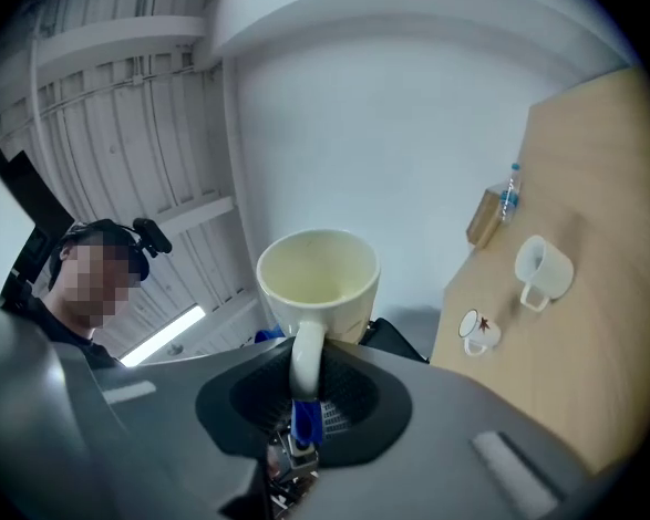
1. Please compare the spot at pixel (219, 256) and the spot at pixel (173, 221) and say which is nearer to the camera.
The spot at pixel (173, 221).
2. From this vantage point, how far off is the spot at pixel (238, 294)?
241.6 cm.
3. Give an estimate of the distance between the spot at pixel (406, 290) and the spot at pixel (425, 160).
76.4 cm.
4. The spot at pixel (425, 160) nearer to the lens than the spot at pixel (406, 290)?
Yes.
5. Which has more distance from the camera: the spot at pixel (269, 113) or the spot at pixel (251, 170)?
The spot at pixel (251, 170).
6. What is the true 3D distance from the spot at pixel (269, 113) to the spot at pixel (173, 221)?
113.2 cm.
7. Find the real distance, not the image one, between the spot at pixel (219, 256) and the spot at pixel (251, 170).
118.9 cm.
